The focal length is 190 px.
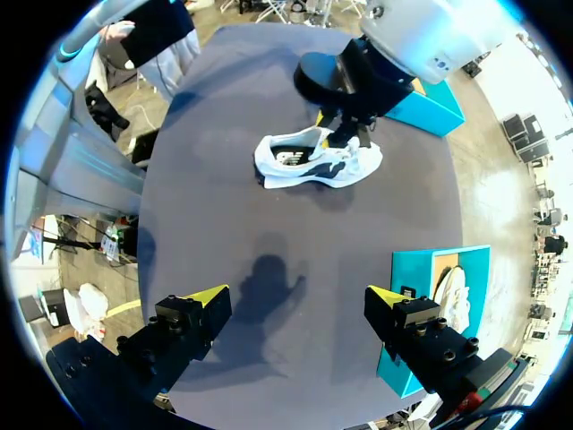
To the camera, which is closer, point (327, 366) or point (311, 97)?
point (311, 97)

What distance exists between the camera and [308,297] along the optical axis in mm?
386

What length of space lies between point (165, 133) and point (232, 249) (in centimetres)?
38.2

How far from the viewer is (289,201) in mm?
408

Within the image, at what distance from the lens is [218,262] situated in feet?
1.218

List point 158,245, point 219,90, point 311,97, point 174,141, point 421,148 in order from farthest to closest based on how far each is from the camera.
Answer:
point 421,148
point 219,90
point 174,141
point 158,245
point 311,97

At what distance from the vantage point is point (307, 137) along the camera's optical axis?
1.151 ft

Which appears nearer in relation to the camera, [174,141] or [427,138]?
[174,141]

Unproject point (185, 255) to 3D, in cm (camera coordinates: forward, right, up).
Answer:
(36.2, -25.3, -7.9)

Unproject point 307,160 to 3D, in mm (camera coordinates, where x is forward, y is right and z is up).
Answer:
(385, 18, 126)

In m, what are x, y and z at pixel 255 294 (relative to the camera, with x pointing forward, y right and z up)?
(0.373, -0.093, -0.158)

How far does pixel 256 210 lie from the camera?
0.396m

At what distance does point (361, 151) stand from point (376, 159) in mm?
48

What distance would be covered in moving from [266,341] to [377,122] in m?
0.652

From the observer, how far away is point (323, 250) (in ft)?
1.323

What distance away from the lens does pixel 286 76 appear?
17.93 inches

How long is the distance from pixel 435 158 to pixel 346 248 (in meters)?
0.453

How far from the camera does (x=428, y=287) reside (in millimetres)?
282

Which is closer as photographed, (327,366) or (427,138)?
(327,366)

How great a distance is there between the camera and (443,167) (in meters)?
0.489

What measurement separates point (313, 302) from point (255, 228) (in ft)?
0.669

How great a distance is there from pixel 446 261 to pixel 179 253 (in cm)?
72.6

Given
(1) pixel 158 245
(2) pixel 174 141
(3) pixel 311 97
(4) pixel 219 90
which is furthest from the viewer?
(4) pixel 219 90
